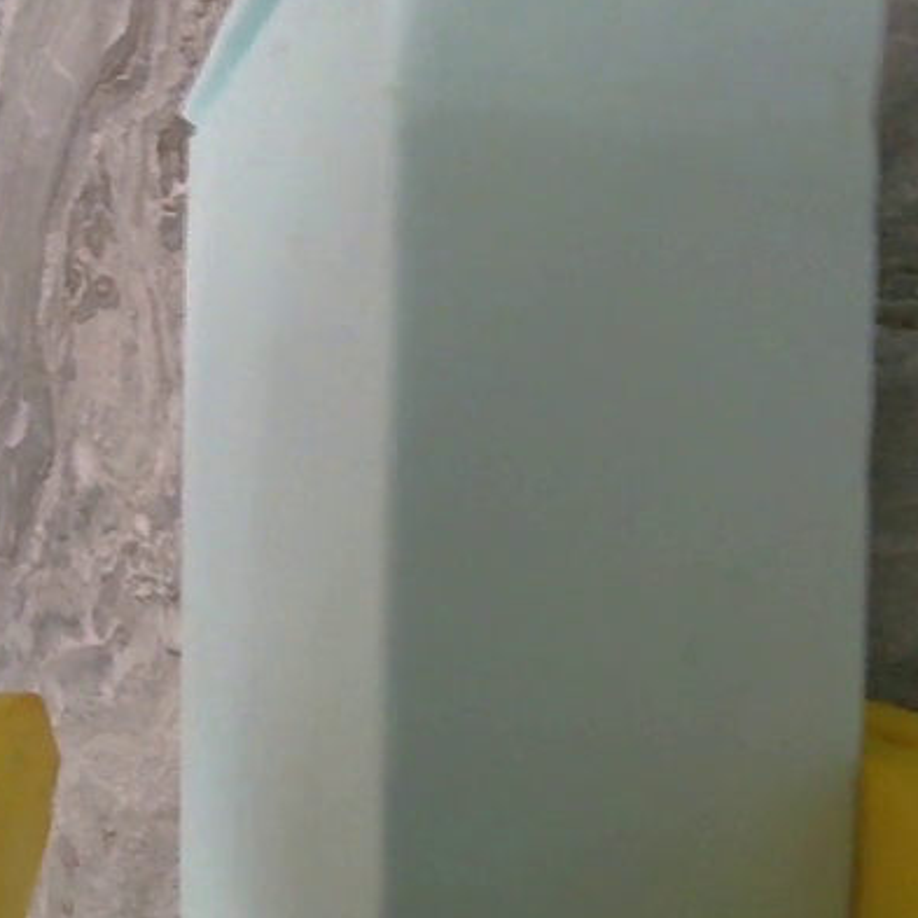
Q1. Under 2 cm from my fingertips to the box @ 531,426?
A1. nope

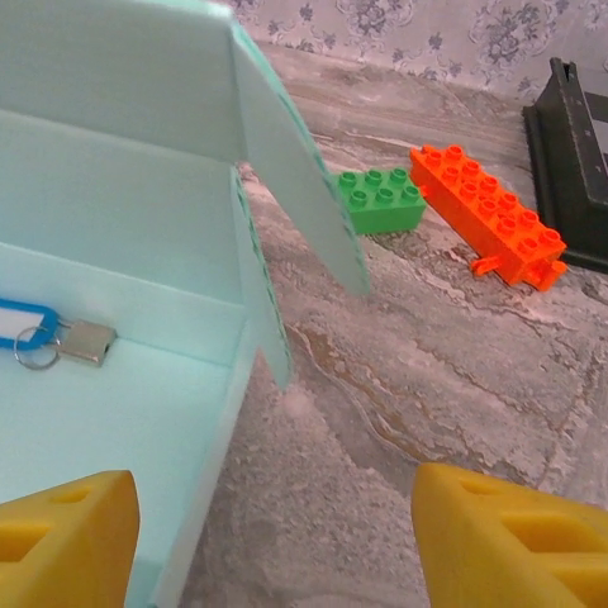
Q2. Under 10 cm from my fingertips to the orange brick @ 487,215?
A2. nope

